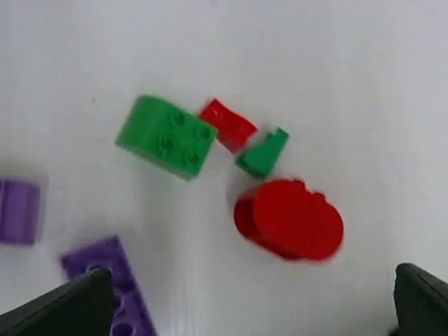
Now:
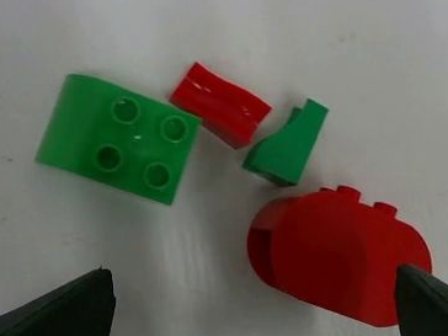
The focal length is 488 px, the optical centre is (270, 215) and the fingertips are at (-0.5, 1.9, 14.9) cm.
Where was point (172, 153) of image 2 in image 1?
[201, 146]
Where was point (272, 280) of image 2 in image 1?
[249, 232]
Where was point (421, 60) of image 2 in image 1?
[346, 114]
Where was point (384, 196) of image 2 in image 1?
[319, 193]
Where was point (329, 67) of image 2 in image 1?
[291, 110]
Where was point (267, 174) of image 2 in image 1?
[250, 169]
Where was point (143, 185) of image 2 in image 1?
[183, 162]
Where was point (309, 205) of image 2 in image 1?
[276, 185]
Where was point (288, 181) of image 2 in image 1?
[263, 174]
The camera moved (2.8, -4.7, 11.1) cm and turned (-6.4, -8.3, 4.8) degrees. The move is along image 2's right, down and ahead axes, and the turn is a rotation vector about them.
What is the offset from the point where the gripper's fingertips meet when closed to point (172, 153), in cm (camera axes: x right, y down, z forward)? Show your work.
Match in image 1: (201, 146)
Lens distortion: small
With the camera's turn undone = (201, 146) rotated by (6.4, 8.3, -4.8) degrees = (264, 93)
Shift in x = 264 - 172 = 92 px
Pixels from centre = 264 - 270 = -6 px
Depth = (focal length * move right - pixels from centre * move ahead) / shift = (488 * 2.8 - (-6) * 11.1) / 92 = (1366.4 - (-66.6)) / 92 = 1433 / 92 = 15.6 cm
Right of the camera = (x - centre x) * depth / focal length = (172 - 270) * 15.6 / 488 = -3.1 cm
Down from the camera = (y - centre y) * depth / focal length = (153 - 215) * 15.6 / 488 = -2.0 cm
From the fingertips = (right, down, depth) - fingertips = (-3.1, -2.0, 15.6) - (-0.5, 1.9, 14.9) = (-2.6, -3.9, 0.7) cm
Between the fingers? no
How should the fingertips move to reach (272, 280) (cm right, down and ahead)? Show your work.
Match in image 1: (249, 232)
Lens distortion: small
With the camera's turn undone = (249, 232) rotated by (6.4, 8.3, -4.8) degrees = (319, 176)
Shift in y = 176 - 280 = -104 px
Pixels from centre = 176 - 215 = -39 px
Depth = (focal length * move down - pixels from centre * move ahead) / shift = (488 * (-4.7) - (-39) * 11.1) / (-104) = (-2293.6 - (-432.9)) / (-104) = -1860.7 / (-104) = 17.9 cm
Right of the camera = (x - centre x) * depth / focal length = (272 - 270) * 17.9 / 488 = 0.1 cm
Down from the camera = (y - centre y) * depth / focal length = (280 - 215) * 17.9 / 488 = 2.4 cm
From the fingertips = (right, down, depth) - fingertips = (0.1, 2.4, 17.9) - (-0.5, 1.9, 14.9) = (0.6, 0.5, 3.0) cm
Between the fingers? no
